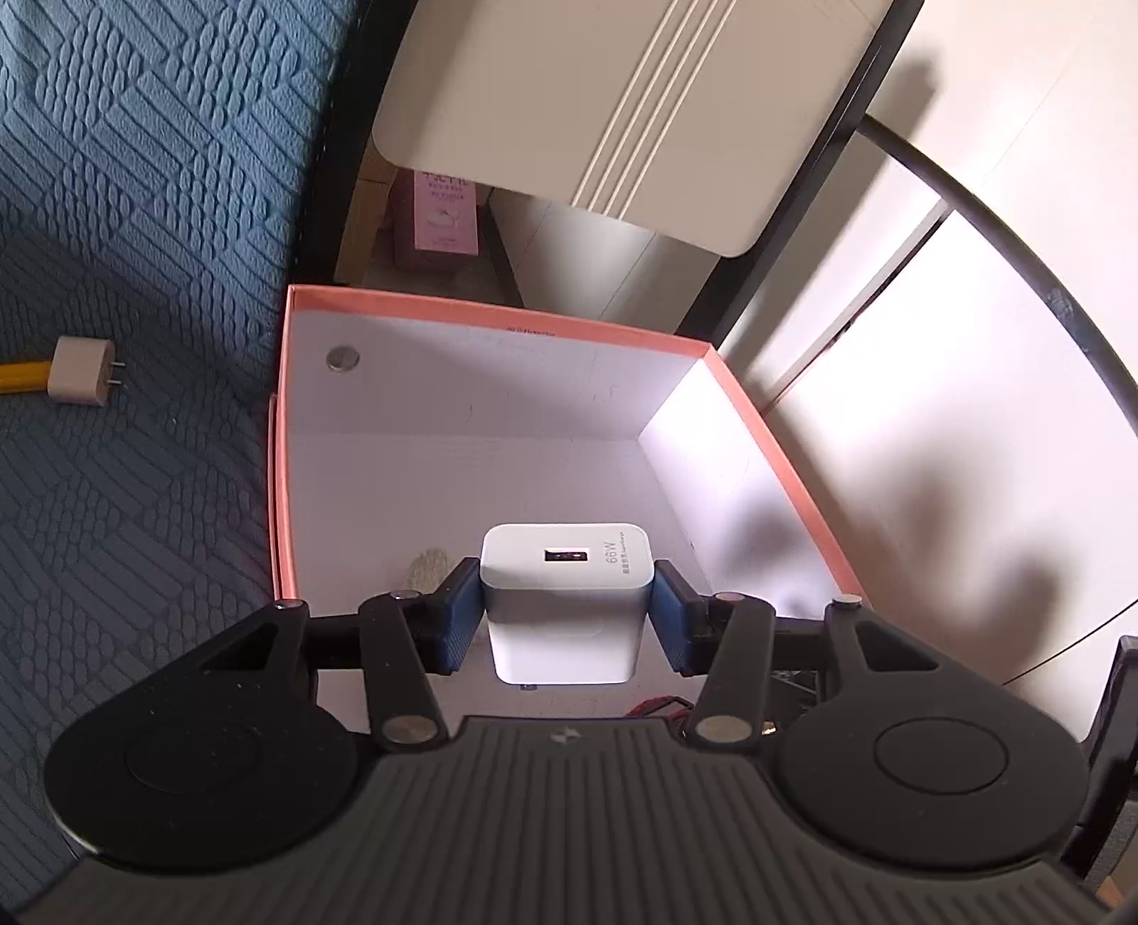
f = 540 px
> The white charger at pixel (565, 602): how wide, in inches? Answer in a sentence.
A grasp on the white charger at pixel (565, 602) requires a jaw opening of about 1.6 inches.
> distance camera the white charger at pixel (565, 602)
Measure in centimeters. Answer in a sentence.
The range from the camera to the white charger at pixel (565, 602) is 12.8 centimeters.
